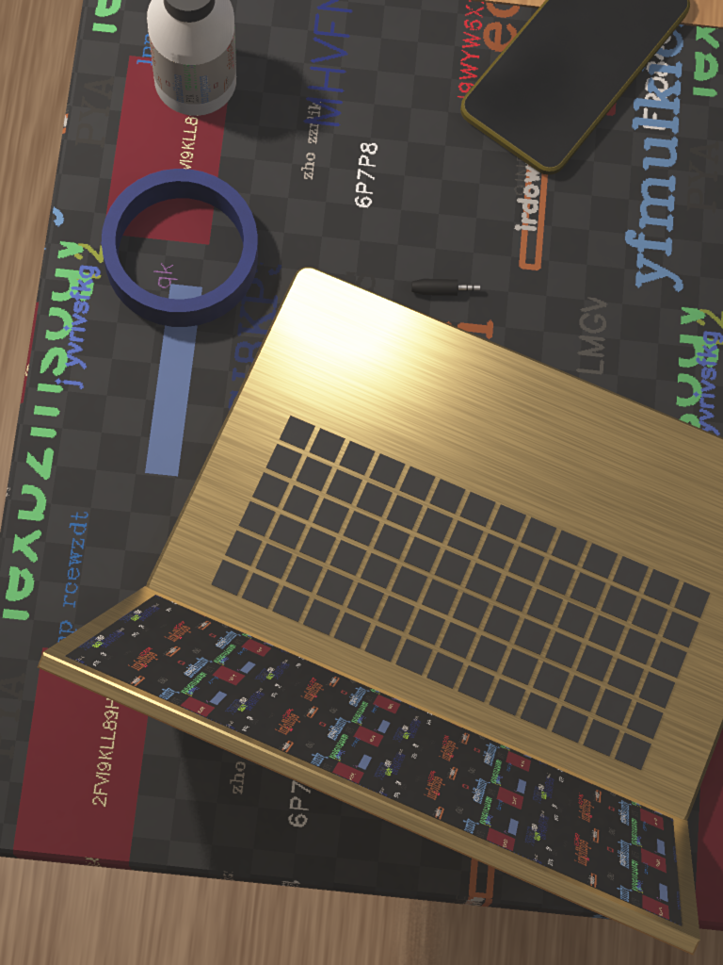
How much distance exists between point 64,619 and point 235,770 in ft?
0.429

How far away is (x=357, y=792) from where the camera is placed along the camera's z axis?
0.935 meters

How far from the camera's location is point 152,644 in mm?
1036

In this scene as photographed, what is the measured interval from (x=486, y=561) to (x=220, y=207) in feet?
0.891

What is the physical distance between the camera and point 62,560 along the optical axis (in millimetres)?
1163

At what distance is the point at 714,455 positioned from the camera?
3.886 feet

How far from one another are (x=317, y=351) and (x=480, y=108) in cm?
19.0

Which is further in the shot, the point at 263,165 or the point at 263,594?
the point at 263,165

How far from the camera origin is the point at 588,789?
1102 millimetres

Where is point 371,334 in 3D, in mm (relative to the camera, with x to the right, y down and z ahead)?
(6, -88, 1198)

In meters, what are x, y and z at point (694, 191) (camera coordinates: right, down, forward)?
(0.205, -0.179, 1.247)

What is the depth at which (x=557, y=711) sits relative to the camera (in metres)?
1.136

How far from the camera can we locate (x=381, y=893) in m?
1.128

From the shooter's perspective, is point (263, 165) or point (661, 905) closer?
point (661, 905)

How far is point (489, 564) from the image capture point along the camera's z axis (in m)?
1.160

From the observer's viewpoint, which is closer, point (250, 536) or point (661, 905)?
point (661, 905)

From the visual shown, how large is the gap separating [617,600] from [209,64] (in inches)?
15.51

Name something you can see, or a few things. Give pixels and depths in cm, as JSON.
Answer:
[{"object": "laptop", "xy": [446, 601], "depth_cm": 115.1}]
